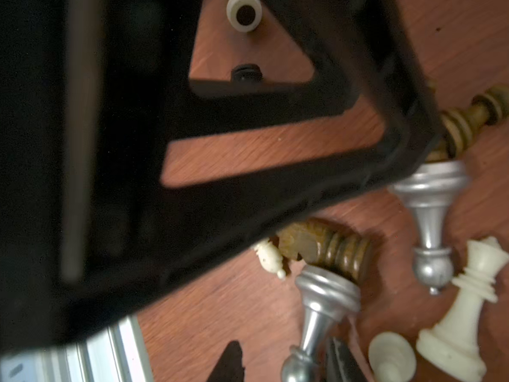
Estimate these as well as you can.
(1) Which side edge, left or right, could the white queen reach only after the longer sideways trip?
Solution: left
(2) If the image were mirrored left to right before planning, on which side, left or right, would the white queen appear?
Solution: left
